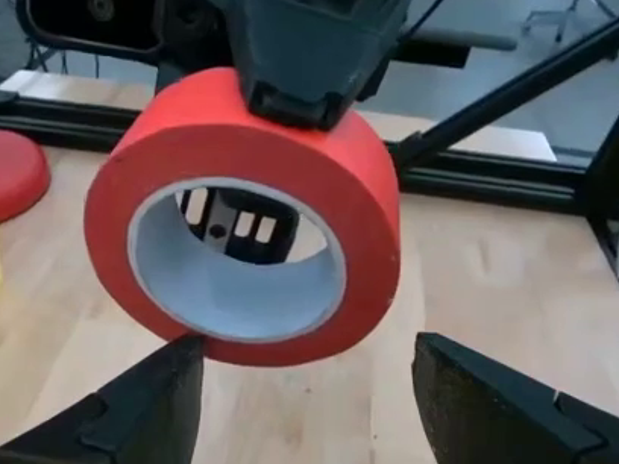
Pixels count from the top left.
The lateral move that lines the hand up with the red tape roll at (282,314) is 0.2 inches left.
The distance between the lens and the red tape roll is 4.2 inches.
